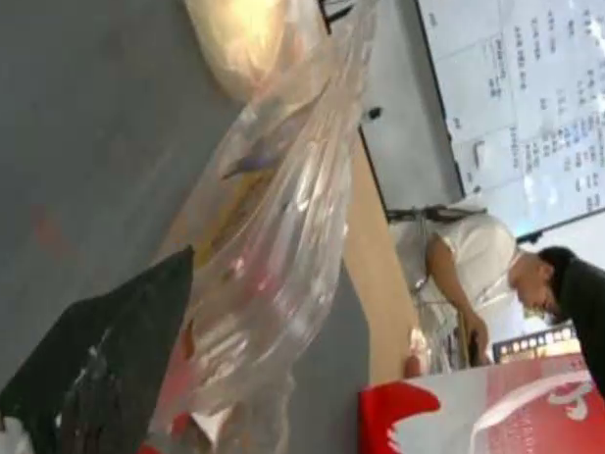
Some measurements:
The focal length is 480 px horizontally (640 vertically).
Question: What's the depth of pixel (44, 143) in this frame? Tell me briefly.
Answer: Looking through the camera, pixel (44, 143) is about 196 mm away.

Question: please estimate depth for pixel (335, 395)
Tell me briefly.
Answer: Pixel (335, 395) has a depth from the camera of 416 mm.

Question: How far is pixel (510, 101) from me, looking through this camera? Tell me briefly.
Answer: Pixel (510, 101) sits 2862 mm from the camera.

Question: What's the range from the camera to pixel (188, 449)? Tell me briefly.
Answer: The distance from the camera to pixel (188, 449) is 230 mm.

